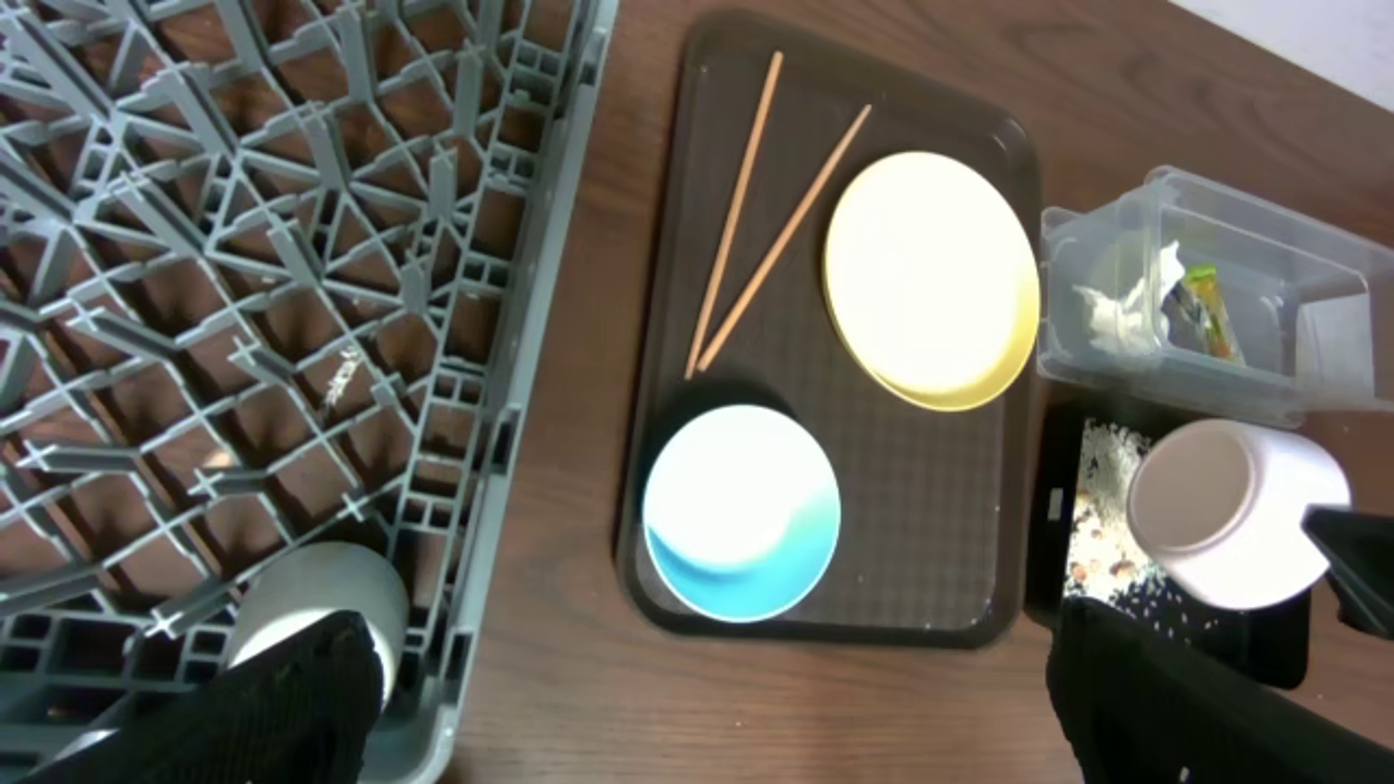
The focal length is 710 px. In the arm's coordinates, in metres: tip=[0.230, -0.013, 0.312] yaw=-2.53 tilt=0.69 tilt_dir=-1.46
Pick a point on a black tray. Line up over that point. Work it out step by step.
Black tray: at (922, 580)
Going straight down, the gripper lands at: (502, 537)
Error right in the image ≈ 0.297 m
Error up in the image ≈ -0.038 m
Image right, in the arm's axes = (cos(yaw), sin(yaw)) = (cos(-2.53), sin(-2.53)) = (-0.819, -0.574)
Image up, in the arm's axes = (-sin(yaw), cos(yaw)) = (0.574, -0.819)
Move = error right × image right + error up × image up = 0.297 × (-0.819, -0.574) + (-0.038) × (0.574, -0.819) = (-0.265, -0.139) m
Target = tip + move = (0.230, -0.013) + (-0.265, -0.139) = (-0.035, -0.152) m
Length of the move = √((-0.265)² + (-0.139)²) = 0.299 m
Lined up before moving (within 0.02 m)? 0.299 ≥ 0.02, so no
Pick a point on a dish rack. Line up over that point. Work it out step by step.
Dish rack: at (292, 164)
Going straight down, the gripper lands at: (502, 537)
Error right in the image ≈ -0.107 m
Error up in the image ≈ 0.186 m
Image right, in the arm's axes = (cos(yaw), sin(yaw)) = (cos(-2.53), sin(-2.53)) = (-0.819, -0.574)
Image up, in the arm's axes = (-sin(yaw), cos(yaw)) = (0.574, -0.819)
Move = error right × image right + error up × image up = -0.107 × (-0.819, -0.574) + 0.186 × (0.574, -0.819) = (0.194, -0.091) m
Target = tip + move = (0.230, -0.013) + (0.194, -0.091) = (0.424, -0.104) m
Length of the move = √(0.194² + (-0.091)²) = 0.214 m
Lined up before moving (within 0.02 m)? 0.214 ≥ 0.02, so no
